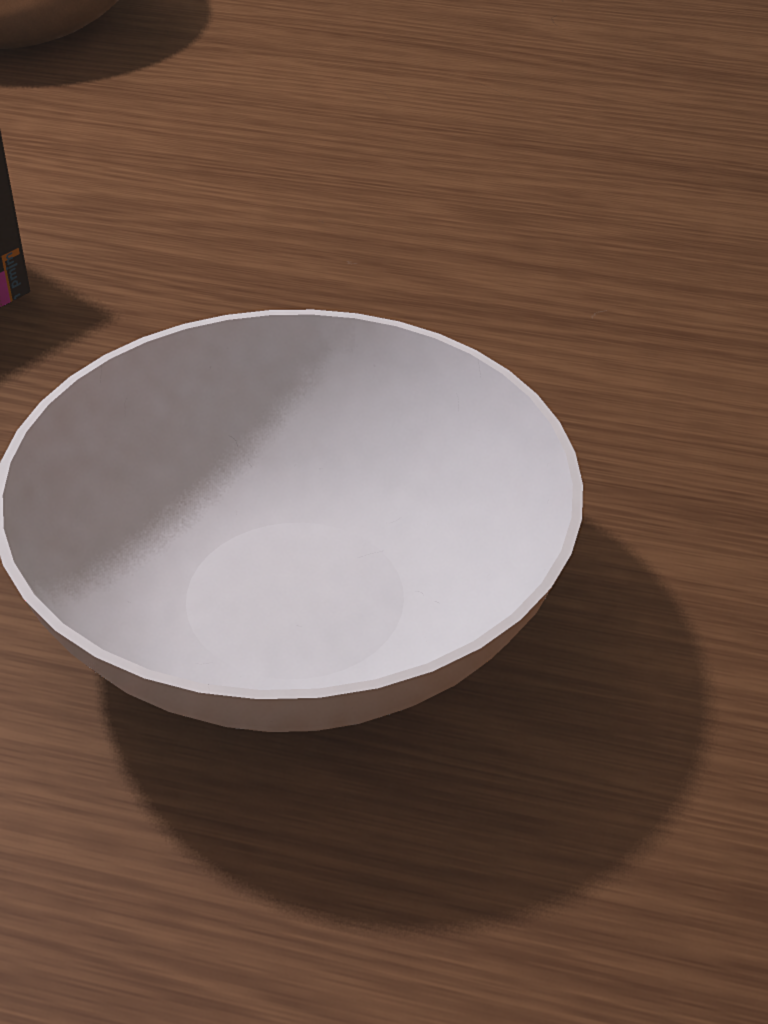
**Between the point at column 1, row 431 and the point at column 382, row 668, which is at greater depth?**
The point at column 1, row 431.

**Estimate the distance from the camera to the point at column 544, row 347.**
551 mm, roughly.

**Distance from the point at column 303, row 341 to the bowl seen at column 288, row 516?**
Just about 61 mm.

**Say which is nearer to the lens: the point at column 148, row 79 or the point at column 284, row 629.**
The nearer one is the point at column 284, row 629.

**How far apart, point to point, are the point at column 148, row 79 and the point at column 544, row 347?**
Around 308 mm, point to point.

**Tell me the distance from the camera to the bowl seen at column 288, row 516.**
467 mm, roughly.

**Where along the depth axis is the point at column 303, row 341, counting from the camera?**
Somewhere near 471 mm.

